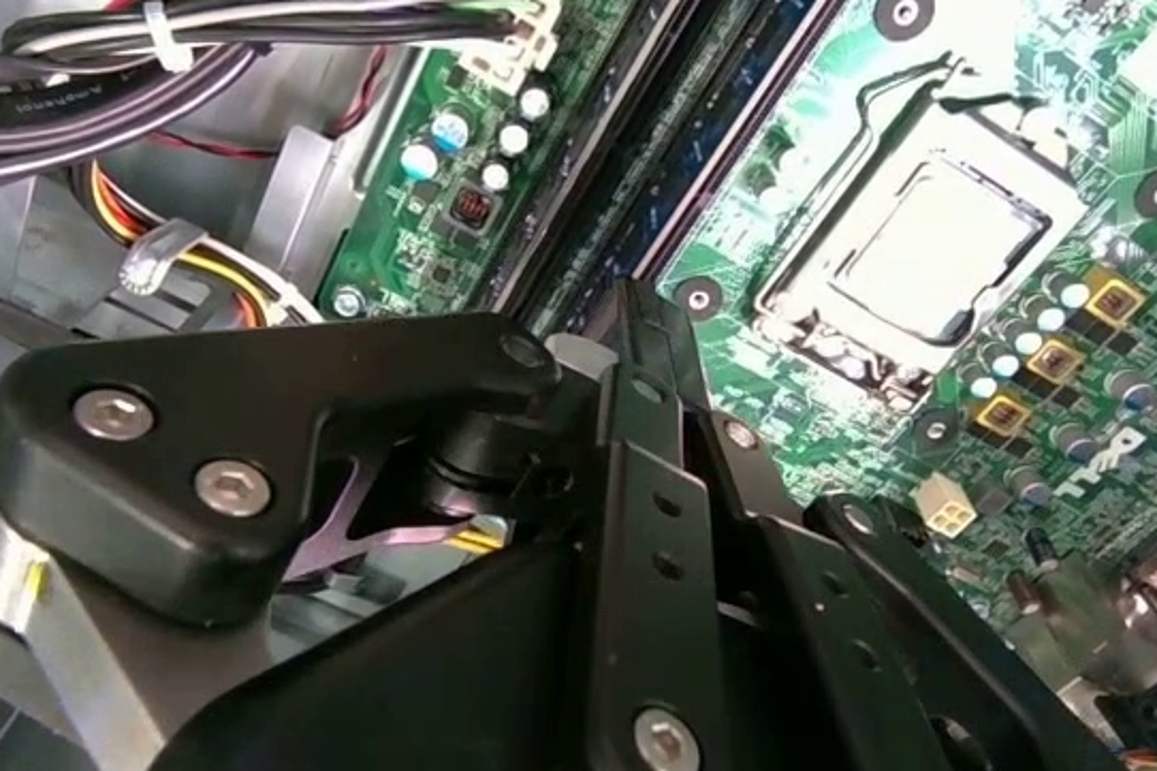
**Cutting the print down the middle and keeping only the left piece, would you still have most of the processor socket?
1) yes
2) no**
2

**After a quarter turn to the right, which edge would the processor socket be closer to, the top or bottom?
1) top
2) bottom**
2

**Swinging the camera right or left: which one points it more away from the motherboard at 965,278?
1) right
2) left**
2

